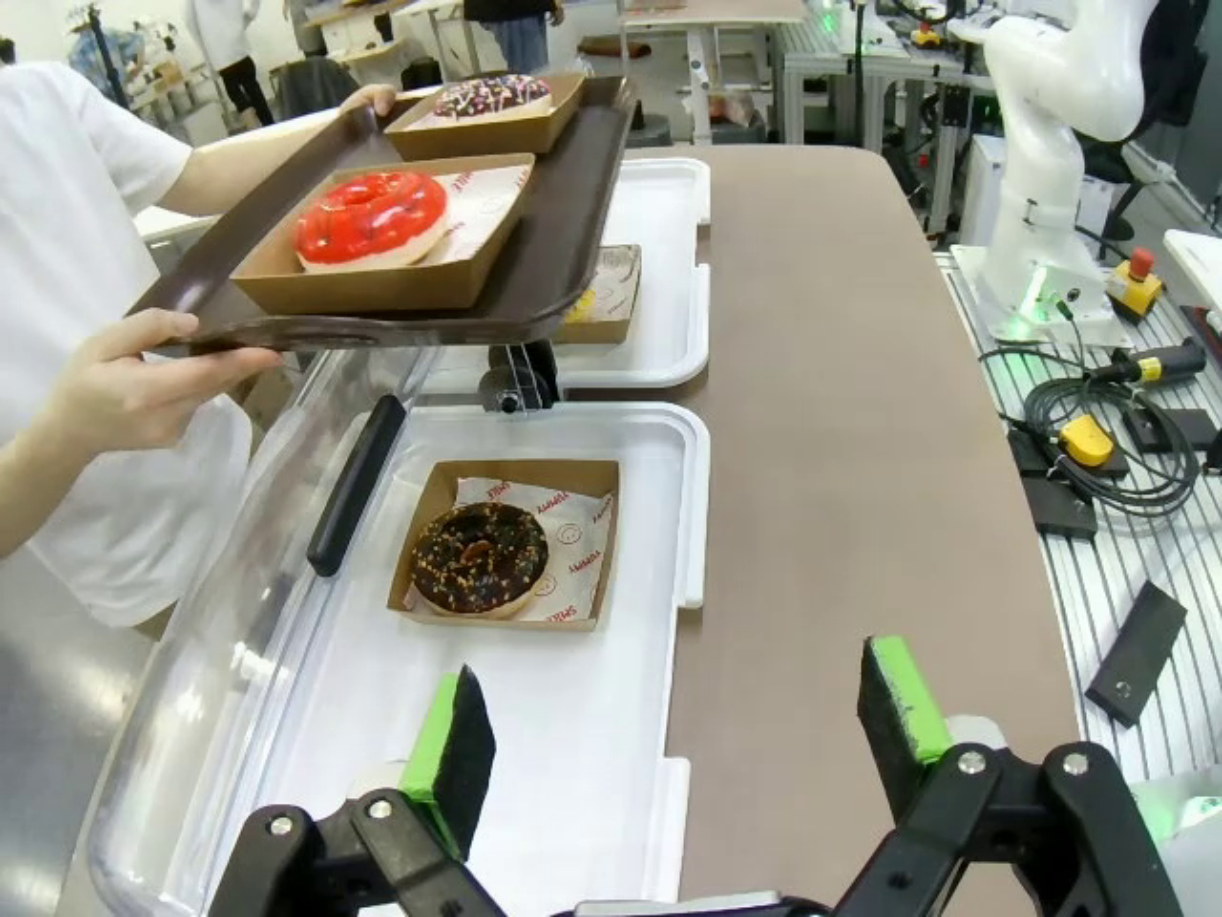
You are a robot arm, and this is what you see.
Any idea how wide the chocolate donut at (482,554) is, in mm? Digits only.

90

